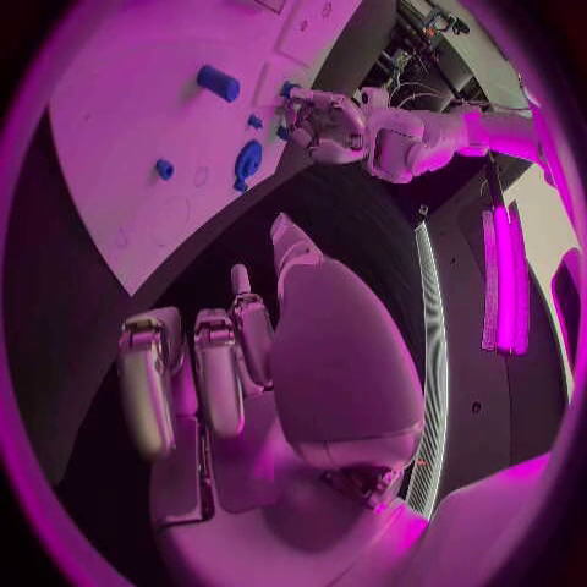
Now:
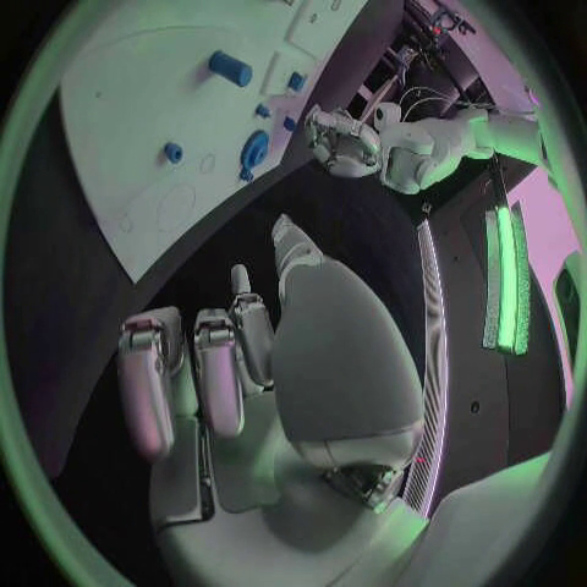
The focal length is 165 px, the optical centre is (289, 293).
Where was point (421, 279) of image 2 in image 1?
[419, 281]
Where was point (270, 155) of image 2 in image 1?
[265, 165]
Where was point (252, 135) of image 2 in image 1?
[245, 146]
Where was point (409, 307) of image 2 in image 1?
[408, 310]
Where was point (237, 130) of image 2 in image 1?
[230, 142]
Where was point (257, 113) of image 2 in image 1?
[249, 123]
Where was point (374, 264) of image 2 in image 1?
[372, 269]
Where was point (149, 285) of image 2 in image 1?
[146, 297]
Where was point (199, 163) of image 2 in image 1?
[193, 176]
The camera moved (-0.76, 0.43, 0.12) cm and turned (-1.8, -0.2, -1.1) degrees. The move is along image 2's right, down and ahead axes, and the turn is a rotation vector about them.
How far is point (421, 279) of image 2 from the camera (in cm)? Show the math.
Match in image 1: (419, 281)
Lens distortion: too large to triangulate
Depth by eye ≈ 149.0 cm
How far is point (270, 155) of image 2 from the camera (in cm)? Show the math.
Match in image 1: (265, 165)
Lens distortion: too large to triangulate
Depth by eye ≈ 31.8 cm
